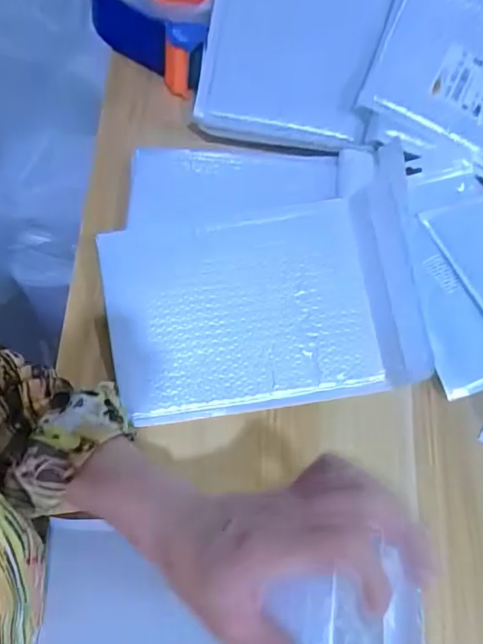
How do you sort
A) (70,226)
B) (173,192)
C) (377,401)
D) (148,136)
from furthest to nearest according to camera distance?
(70,226)
(148,136)
(173,192)
(377,401)

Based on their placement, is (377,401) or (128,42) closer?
(377,401)

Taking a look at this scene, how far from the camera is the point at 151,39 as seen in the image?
0.579 metres

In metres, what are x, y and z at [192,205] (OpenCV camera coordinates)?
(-0.049, -0.095, 0.492)

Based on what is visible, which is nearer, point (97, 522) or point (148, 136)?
point (97, 522)

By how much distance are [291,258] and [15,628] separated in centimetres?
36.1

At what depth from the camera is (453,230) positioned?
527 millimetres

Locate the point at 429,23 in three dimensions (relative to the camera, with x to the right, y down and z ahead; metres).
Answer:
(0.181, -0.279, 0.607)

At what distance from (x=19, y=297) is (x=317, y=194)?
62.1 centimetres

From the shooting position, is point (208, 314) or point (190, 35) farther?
point (190, 35)

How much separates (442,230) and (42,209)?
0.635 meters

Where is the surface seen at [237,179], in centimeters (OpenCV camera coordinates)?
(-0.8, -11.9, 51.1)

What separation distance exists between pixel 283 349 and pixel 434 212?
0.211m

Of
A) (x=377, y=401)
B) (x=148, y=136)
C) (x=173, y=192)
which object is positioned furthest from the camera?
(x=148, y=136)

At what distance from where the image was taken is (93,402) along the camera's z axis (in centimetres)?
31.4

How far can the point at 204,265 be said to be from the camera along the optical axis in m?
0.466

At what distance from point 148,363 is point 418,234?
0.940 feet

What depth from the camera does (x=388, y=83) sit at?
1.847 feet

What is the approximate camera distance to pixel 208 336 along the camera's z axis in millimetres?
441

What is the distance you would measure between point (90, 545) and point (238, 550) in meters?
0.157

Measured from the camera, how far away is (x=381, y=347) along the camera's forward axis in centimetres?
45.1

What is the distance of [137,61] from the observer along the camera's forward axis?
1.986 feet

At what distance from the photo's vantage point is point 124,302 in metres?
0.443
